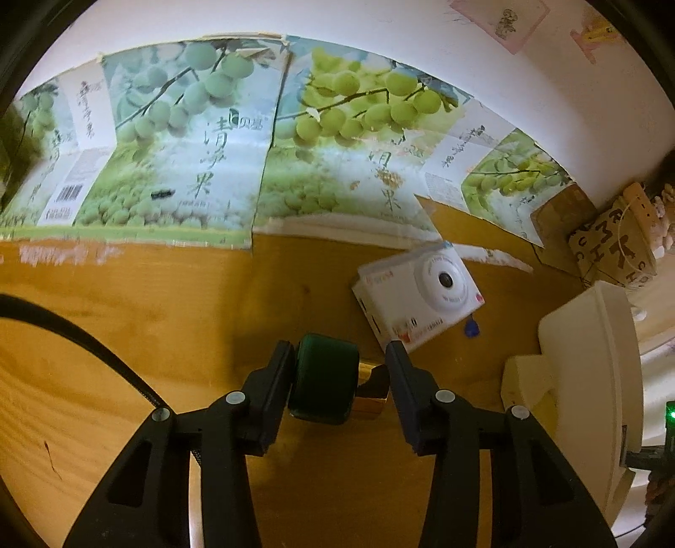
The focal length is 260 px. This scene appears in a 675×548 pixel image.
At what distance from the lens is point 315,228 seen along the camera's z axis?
6.80 inches

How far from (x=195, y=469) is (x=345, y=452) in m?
0.081

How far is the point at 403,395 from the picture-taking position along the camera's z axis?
0.080 meters

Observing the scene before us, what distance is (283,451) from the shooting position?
0.110 m

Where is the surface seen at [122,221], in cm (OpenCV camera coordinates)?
(-14.9, -4.2, 13.0)

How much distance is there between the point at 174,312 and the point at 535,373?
0.257m

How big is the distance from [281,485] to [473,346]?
161 mm

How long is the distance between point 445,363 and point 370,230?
0.109 meters

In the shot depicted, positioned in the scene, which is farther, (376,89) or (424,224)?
(424,224)

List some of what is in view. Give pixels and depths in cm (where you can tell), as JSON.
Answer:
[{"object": "black cable", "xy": [85, 342]}, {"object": "wooden table", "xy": [126, 320], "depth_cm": 11.0}, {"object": "white bin", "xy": [591, 379]}]

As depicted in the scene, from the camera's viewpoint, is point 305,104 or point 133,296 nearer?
point 133,296

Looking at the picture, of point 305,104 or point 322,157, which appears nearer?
point 305,104

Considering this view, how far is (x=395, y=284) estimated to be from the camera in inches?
5.89

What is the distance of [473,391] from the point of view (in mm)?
157

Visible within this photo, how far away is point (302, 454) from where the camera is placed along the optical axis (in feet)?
0.367

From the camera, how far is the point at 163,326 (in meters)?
0.117

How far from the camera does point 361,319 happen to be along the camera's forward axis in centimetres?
15.5

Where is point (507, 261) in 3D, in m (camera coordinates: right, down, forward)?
(0.183, -0.022, 0.236)
